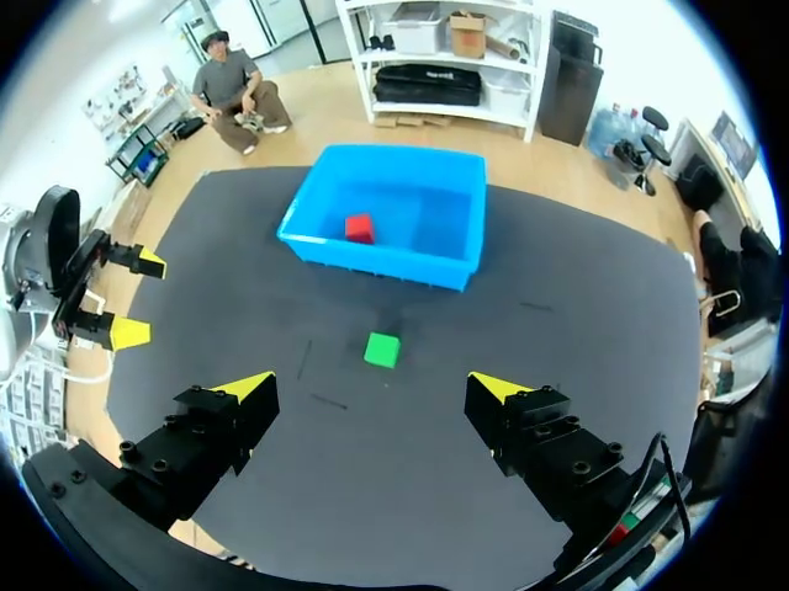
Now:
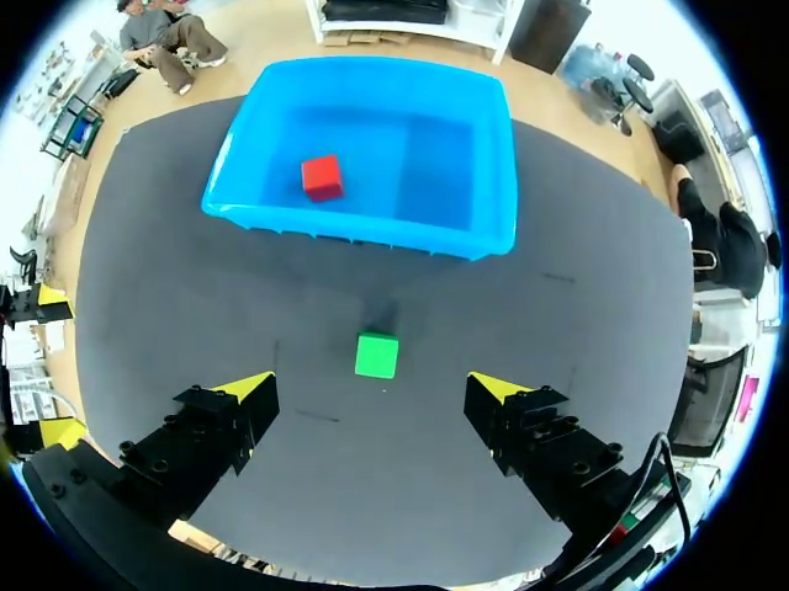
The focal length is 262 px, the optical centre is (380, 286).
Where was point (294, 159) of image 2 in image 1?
[341, 215]
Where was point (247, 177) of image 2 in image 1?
[307, 223]
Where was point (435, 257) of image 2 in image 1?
[434, 290]
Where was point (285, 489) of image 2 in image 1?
[284, 471]
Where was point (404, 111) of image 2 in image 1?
[421, 186]
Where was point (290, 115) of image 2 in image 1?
[341, 185]
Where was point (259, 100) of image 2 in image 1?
[321, 172]
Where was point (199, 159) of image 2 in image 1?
[270, 207]
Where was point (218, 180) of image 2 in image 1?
[289, 219]
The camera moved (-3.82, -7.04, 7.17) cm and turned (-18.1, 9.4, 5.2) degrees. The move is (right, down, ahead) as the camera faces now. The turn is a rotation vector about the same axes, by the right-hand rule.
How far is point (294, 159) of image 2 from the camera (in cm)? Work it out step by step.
In image 1: (341, 215)
Lens distortion: too large to triangulate
Depth by eye ≈ 23.0 cm
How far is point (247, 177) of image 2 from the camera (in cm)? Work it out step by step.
In image 1: (307, 223)
Lens distortion: too large to triangulate
Depth by eye ≈ 20.1 cm
